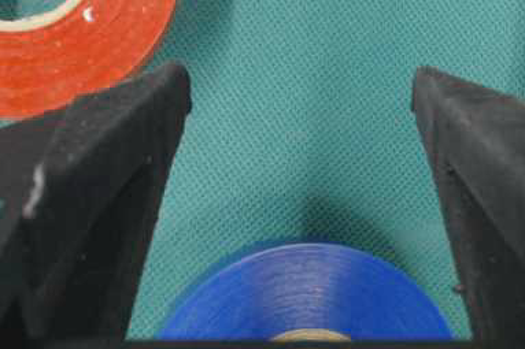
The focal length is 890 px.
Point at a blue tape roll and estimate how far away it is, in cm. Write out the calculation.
Position in the image: (284, 289)
Opposite edges: (192, 291), (423, 292)
Apparent size = sqrt((423 - 192)**2 + (292 - 291)**2) = 231 px
Real size ~ 5.3 cm
Distance from the camera = focal length * real size / apparent size = 890 * 5.3 / 231 = 20.4 cm
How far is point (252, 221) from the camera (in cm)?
21.8
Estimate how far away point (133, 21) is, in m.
0.200
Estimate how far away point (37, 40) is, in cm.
19.6
